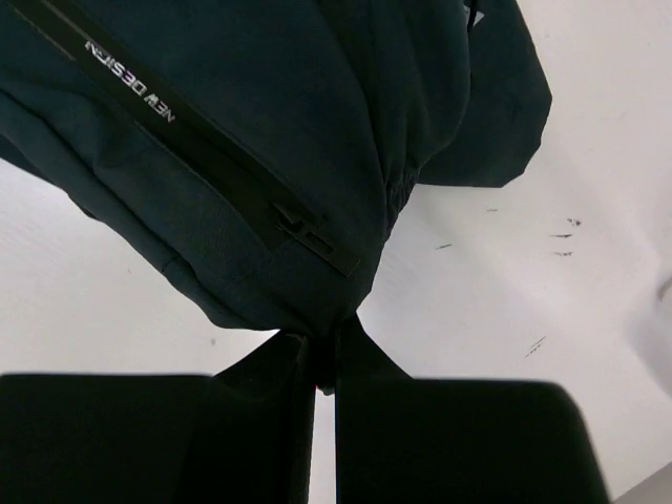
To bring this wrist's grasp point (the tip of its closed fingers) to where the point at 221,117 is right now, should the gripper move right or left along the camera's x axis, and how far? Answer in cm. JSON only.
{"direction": "left", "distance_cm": 3.6}

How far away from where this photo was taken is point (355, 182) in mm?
142

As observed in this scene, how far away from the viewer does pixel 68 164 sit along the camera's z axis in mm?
153

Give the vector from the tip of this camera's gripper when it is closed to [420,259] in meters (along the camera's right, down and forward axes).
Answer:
(0.054, -0.012, 0.115)

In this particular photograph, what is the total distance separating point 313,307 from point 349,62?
0.090 metres

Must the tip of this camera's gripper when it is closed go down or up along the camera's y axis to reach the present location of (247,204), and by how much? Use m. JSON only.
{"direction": "up", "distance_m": 0.034}

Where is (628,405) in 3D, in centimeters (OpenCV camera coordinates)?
(24.3, 13.5, 35.0)

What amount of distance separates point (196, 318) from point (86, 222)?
8.4cm

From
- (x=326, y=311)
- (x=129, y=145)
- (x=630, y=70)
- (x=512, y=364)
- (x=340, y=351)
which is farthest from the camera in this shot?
(x=512, y=364)

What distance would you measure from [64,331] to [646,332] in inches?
16.26

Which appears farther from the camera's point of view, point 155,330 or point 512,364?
point 512,364

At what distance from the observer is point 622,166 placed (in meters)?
0.255

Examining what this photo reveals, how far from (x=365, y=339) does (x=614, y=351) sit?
30.8 cm

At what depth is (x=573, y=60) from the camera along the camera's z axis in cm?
22.4

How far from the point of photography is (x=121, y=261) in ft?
0.780

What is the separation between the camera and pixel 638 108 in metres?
0.241

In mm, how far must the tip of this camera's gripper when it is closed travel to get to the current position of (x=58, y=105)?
125

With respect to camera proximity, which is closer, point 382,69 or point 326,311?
point 326,311

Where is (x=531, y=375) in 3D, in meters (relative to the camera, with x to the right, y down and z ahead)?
(0.146, 0.099, 0.320)

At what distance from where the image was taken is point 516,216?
0.261 m

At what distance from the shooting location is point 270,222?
0.441ft

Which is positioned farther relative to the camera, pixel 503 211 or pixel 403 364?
pixel 403 364

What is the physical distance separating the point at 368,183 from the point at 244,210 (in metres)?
0.043

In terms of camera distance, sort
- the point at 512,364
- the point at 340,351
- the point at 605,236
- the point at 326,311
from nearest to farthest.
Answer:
the point at 340,351
the point at 326,311
the point at 605,236
the point at 512,364

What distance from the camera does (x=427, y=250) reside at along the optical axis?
26.2cm

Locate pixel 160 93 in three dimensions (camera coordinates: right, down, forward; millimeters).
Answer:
(-64, -53, 141)

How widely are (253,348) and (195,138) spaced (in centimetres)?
17.2
